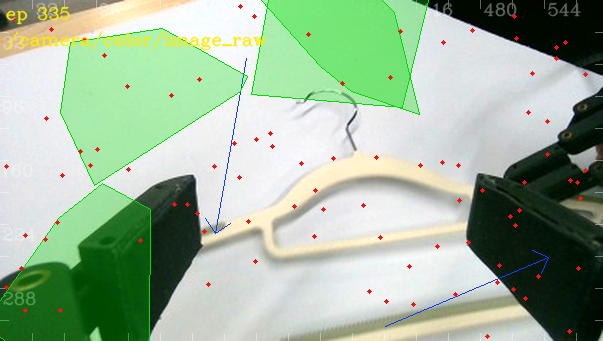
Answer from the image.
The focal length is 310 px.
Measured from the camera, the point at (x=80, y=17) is 15.0 in away.
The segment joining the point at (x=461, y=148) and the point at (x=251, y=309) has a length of 8.6 in.
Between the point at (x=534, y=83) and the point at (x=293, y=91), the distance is 11.0 in.
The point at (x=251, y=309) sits 6.8 in from the camera.
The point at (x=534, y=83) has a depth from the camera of 13.8 in.
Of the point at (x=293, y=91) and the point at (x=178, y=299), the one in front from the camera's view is the point at (x=178, y=299).
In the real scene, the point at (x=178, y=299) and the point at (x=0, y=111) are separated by 8.8 in, point to point.
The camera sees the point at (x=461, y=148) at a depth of 10.7 in.
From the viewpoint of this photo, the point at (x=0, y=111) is 9.7 in away.
